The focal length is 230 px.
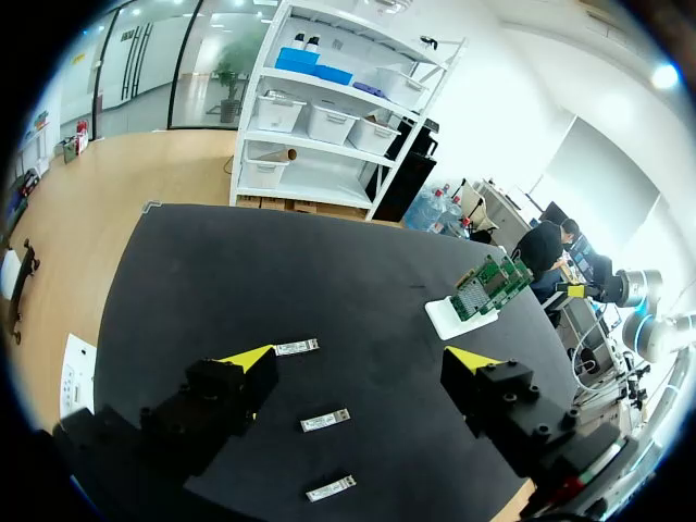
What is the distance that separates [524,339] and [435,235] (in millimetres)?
405

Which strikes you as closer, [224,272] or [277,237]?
[224,272]

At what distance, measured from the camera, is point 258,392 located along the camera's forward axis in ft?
0.27

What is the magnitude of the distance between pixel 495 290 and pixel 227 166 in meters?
2.23

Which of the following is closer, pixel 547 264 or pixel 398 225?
pixel 547 264

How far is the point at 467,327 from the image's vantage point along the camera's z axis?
0.42 m

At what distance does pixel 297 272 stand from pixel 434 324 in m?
0.26

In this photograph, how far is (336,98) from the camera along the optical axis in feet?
4.75

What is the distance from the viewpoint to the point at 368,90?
4.029ft

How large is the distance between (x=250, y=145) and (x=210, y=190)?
1.607 feet

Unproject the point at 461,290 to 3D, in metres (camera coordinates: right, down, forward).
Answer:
(0.184, 0.045, 0.380)

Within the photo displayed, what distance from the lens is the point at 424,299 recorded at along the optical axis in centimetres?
43.0

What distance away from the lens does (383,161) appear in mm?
1531

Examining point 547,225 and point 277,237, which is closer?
point 277,237

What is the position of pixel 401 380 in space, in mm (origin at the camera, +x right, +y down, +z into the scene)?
(61, 162, 293)

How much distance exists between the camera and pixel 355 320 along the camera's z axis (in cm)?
33.4

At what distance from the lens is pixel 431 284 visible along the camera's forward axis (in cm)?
47.1
